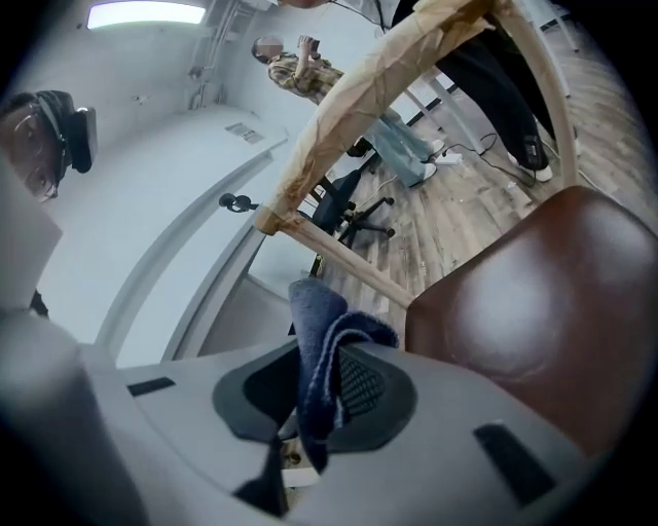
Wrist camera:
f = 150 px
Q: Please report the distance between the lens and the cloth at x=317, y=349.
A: about 0.084 metres
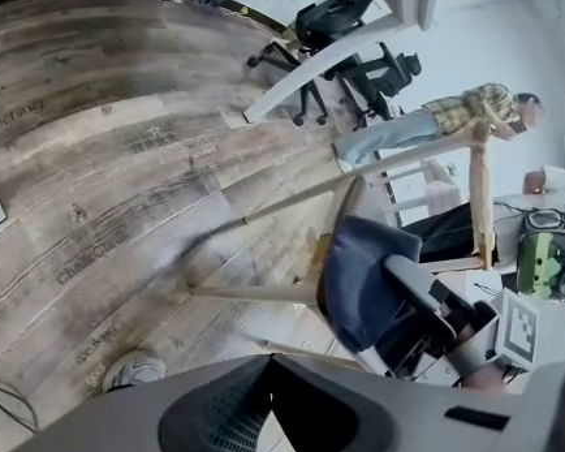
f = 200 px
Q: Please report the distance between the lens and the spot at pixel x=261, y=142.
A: about 0.858 metres
